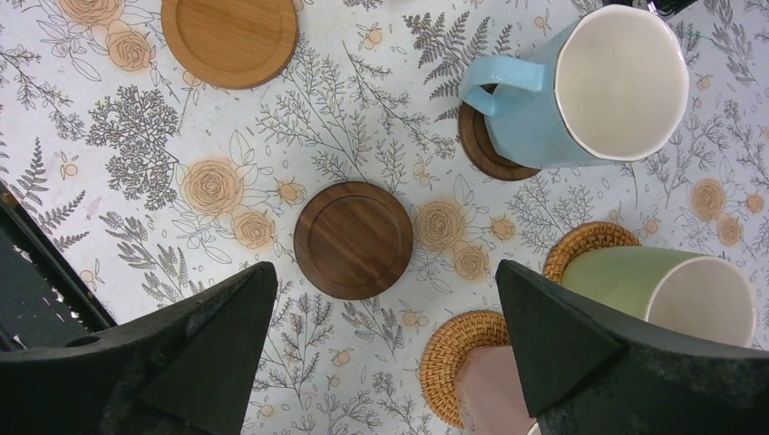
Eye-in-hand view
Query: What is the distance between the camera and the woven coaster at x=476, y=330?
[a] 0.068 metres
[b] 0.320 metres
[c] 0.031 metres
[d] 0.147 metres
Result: b
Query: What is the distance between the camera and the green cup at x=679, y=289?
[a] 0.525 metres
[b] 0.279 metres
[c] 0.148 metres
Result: b
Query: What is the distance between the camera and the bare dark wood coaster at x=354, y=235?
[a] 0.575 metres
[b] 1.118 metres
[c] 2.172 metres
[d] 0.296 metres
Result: d
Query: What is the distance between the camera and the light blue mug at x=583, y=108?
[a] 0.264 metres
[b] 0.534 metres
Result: a
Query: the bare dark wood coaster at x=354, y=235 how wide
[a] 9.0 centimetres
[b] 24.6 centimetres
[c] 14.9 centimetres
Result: a
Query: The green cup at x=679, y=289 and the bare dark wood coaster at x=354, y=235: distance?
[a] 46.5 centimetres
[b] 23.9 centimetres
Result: b
